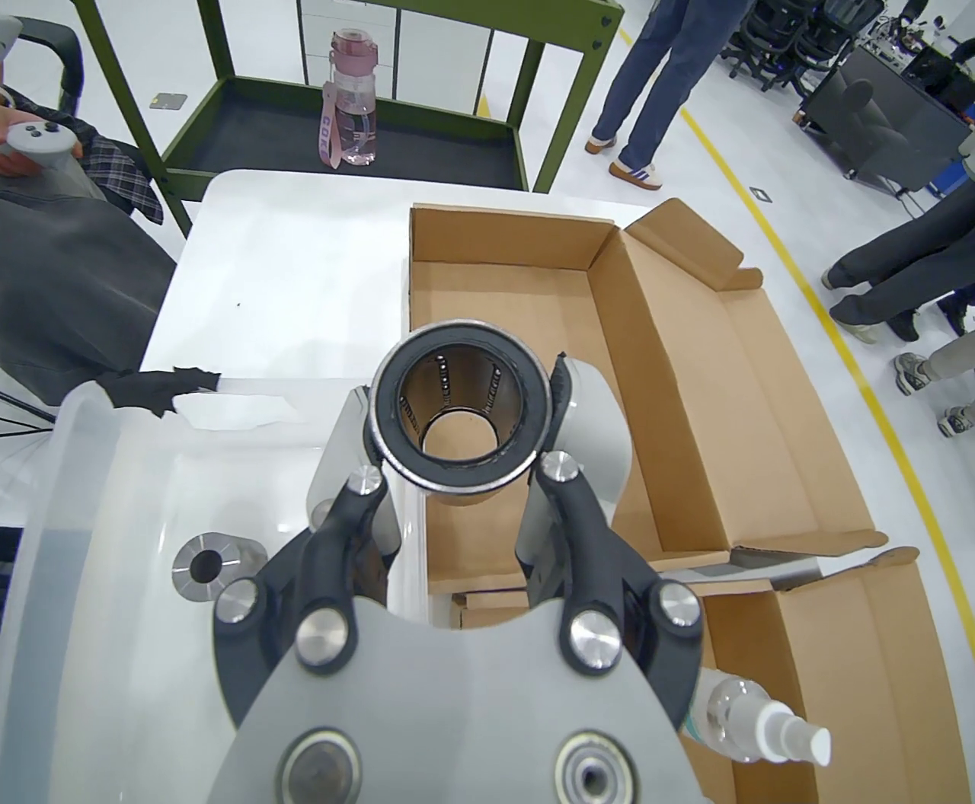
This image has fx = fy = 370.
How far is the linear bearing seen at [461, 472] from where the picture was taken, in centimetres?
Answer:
10.1 centimetres
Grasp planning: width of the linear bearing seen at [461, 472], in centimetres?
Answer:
5.3 centimetres
